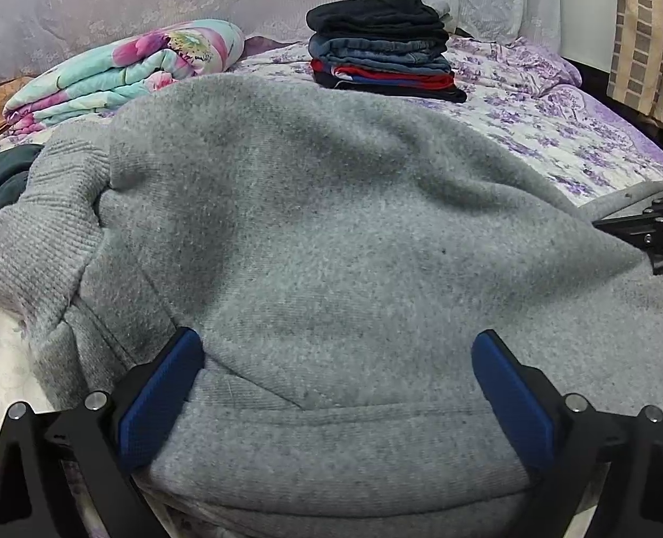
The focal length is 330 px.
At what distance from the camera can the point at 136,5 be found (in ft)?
1.70

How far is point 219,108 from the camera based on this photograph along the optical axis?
0.380ft

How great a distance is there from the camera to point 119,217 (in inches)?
3.76

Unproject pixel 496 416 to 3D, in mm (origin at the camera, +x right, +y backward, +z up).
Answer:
(48, -80, -44)

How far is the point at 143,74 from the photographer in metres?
0.36

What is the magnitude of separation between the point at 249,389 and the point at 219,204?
6.6cm

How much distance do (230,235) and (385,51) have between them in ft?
1.57

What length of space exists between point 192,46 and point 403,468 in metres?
0.53

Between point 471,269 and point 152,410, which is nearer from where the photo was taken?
point 152,410

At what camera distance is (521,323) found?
0.364ft

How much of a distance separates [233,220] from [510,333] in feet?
0.37

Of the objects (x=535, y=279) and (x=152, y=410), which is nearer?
(x=152, y=410)

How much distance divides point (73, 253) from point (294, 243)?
0.08 metres

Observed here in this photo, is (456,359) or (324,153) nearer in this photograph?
(456,359)

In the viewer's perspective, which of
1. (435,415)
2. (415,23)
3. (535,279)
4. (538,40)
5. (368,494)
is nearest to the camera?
(368,494)

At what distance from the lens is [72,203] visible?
0.268ft

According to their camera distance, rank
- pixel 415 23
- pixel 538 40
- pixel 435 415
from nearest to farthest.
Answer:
1. pixel 435 415
2. pixel 415 23
3. pixel 538 40

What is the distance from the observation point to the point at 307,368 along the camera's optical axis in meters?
0.10

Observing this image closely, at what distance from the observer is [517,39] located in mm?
697

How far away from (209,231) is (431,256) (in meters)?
0.08

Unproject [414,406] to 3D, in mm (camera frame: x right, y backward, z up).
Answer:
(24, -88, -41)

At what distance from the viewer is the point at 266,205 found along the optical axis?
0.12m

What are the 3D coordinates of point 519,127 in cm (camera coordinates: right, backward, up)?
(28.2, -39.4, 20.6)
